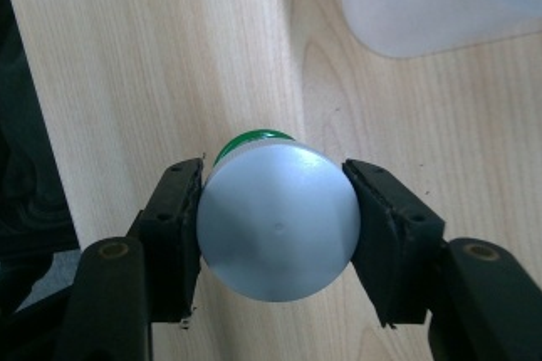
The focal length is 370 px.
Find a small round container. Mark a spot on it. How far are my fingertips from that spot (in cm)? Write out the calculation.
Where the fingertips would meet: at (269, 185), depth ≈ 11.2 cm
Small round container: at (277, 220), depth ≈ 8.6 cm
Forward = object depth - fingertip depth = 8.6 - 11.2 = -2.6 cm
Right of the fingertips ≈ 0.0 cm
Down from the fingertips ≈ 0.7 cm
Distance = √(forward² + right² + down²) = √((-2.6)² + 0.0² + 0.7²) = 2.7 cm
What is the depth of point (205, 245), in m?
0.088
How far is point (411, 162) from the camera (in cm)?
17.8
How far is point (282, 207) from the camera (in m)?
0.086
